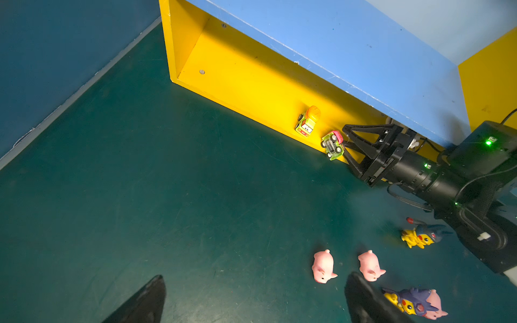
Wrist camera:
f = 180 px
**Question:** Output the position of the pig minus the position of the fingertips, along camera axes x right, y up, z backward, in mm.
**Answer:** (108, -83, -191)

